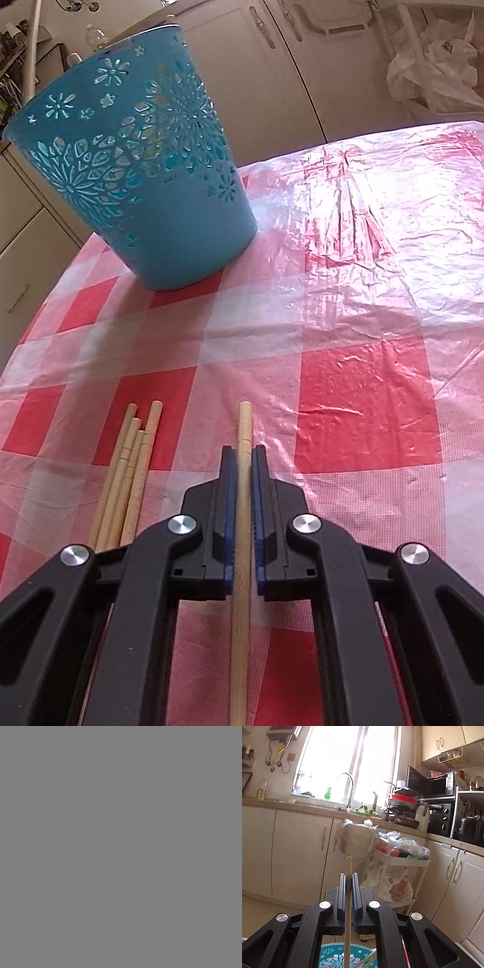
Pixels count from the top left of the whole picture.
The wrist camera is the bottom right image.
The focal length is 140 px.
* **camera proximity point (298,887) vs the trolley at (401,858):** the trolley at (401,858)
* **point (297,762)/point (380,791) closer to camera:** point (297,762)
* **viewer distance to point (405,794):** 1.183 meters
